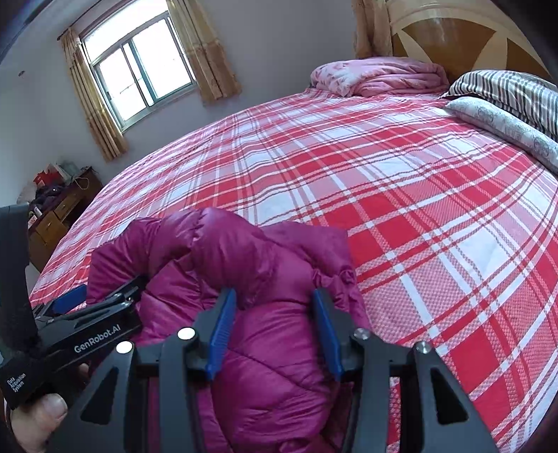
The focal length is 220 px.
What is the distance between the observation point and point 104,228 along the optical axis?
0.42 metres

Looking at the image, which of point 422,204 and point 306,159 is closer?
point 422,204

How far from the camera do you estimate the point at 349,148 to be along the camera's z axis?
30.5 cm

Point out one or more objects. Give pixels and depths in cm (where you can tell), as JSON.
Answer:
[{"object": "pink quilt", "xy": [380, 77], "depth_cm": 54.5}, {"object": "pale patterned pillow", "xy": [507, 131]}, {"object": "striped pillow", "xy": [507, 92]}, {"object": "jacket", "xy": [263, 332], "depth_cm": 9.9}, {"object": "wooden headboard", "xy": [454, 33]}, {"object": "bed", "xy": [436, 209], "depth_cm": 16.4}]

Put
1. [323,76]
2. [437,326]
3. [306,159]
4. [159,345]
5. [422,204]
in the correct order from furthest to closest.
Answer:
[323,76] > [306,159] > [422,204] > [437,326] > [159,345]

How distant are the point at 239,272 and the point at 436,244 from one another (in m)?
0.15

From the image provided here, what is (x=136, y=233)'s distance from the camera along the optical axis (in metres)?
0.15

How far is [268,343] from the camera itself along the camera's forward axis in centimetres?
9.5

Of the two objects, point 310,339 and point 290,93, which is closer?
point 310,339

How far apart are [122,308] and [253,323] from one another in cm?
9.5

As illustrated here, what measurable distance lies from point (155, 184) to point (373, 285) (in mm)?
558

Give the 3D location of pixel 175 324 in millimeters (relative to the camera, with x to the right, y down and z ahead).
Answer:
(-61, 58, 108)

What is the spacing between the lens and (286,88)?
1641 millimetres

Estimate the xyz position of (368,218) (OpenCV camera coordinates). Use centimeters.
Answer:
(8.1, -0.8, 18.5)

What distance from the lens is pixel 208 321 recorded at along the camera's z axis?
0.08 meters

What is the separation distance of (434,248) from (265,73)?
1967mm

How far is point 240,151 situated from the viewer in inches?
17.47

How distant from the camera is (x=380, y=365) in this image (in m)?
0.06
